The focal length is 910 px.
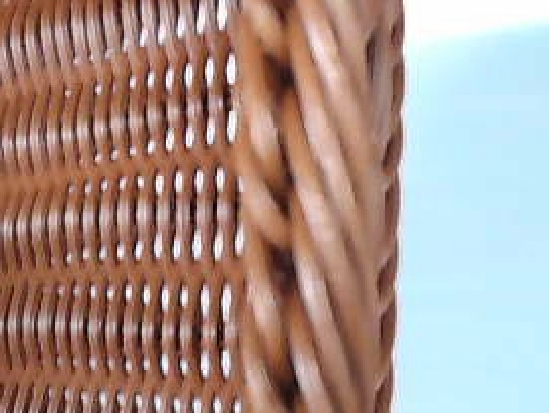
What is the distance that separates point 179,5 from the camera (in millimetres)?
215

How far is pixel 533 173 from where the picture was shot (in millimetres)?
373

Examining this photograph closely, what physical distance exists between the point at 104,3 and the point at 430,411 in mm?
198

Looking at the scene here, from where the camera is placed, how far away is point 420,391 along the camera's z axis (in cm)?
34.7

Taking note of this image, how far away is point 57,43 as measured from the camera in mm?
238

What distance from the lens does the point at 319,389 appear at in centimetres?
9.8

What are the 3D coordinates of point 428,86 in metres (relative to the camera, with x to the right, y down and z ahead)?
(0.071, -0.055, 0.420)

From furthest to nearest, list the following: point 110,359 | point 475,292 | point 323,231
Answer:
1. point 475,292
2. point 110,359
3. point 323,231

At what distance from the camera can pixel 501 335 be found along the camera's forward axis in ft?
1.128

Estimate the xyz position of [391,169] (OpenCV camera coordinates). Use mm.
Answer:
(16, -5, 124)

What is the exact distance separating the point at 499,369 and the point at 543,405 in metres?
0.022

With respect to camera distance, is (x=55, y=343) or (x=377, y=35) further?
(x=55, y=343)

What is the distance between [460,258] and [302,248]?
0.278m

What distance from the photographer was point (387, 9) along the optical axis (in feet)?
0.375

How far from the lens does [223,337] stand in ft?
0.631

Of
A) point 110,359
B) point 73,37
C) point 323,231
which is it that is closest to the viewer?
point 323,231

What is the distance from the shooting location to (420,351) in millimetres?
356

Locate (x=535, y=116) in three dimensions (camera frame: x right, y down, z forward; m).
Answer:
(0.110, -0.038, 0.386)

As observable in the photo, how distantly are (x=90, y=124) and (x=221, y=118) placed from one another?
43mm

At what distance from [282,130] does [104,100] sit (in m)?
0.131

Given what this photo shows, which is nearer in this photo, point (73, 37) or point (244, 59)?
point (244, 59)

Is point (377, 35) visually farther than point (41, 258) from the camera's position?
No
